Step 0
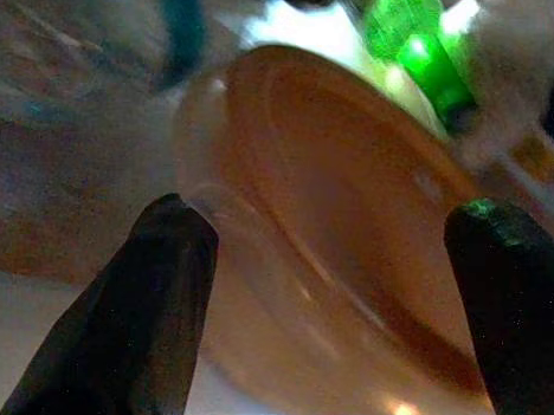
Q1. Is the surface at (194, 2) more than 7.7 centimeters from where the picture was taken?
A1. yes

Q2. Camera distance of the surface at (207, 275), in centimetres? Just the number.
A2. 9.1

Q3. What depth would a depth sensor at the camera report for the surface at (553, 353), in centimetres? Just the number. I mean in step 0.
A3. 6.4

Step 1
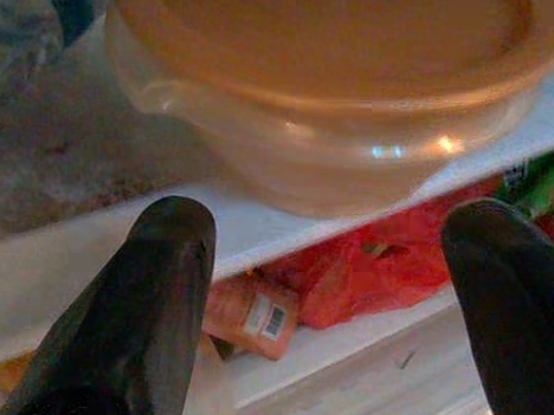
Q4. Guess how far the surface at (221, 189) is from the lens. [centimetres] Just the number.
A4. 16.4

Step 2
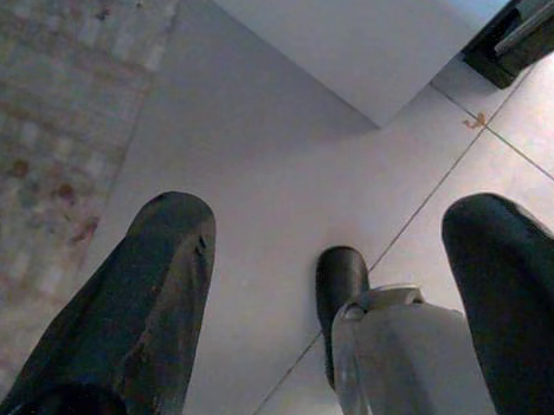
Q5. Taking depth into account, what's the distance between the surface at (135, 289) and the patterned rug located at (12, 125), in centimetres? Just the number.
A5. 70.2

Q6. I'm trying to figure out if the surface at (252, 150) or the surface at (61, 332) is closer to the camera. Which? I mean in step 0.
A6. surface at (61, 332)

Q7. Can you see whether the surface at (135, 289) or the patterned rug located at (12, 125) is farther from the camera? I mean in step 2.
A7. patterned rug located at (12, 125)

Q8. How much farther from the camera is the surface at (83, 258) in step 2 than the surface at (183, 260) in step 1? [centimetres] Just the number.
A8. 58.4

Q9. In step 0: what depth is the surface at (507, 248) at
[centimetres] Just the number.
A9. 7.7

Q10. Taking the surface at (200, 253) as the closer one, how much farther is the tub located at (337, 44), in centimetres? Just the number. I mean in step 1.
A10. 3.4

